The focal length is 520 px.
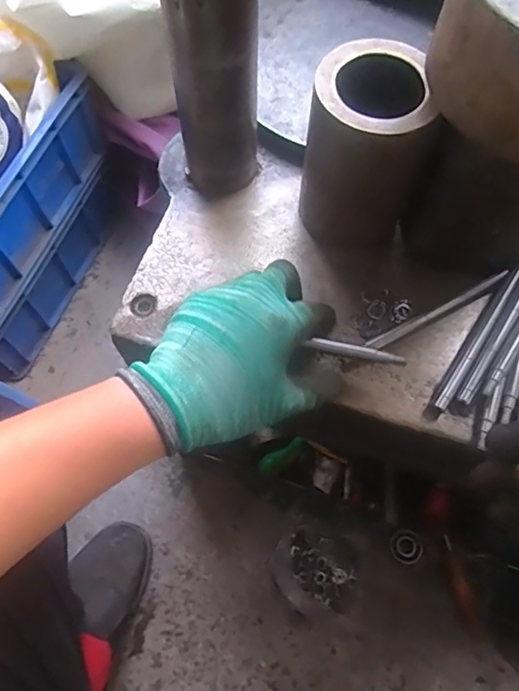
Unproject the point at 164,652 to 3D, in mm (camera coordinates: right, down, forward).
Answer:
(-129, 419, 710)

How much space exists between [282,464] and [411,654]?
309 millimetres

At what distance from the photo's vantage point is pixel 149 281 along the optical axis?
0.435 m

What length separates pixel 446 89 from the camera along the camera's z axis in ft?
0.993

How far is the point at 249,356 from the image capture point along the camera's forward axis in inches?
13.14

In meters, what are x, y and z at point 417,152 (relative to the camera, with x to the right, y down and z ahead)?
(0.109, -0.133, 0.355)

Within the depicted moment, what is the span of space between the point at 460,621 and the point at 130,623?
45.7 cm

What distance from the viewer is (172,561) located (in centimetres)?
75.7

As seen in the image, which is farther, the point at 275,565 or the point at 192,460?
the point at 192,460

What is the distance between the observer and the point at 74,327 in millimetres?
890

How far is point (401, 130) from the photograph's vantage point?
0.334 m

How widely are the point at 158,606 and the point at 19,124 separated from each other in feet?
2.333

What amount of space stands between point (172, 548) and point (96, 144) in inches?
24.97

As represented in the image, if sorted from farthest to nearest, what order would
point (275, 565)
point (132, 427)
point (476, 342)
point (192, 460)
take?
point (192, 460)
point (275, 565)
point (476, 342)
point (132, 427)

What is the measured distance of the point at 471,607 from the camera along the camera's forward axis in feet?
2.349

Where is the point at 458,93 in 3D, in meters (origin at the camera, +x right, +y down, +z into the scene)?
(0.114, -0.144, 0.294)

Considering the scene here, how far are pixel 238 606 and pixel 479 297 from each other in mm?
551

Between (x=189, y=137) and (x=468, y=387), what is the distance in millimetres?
300

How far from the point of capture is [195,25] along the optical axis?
0.327 m

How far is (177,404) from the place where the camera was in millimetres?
322

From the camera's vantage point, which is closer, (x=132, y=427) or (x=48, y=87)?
(x=132, y=427)

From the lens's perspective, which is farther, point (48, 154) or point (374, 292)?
point (48, 154)

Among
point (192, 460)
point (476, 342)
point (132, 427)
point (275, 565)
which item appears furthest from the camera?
point (192, 460)
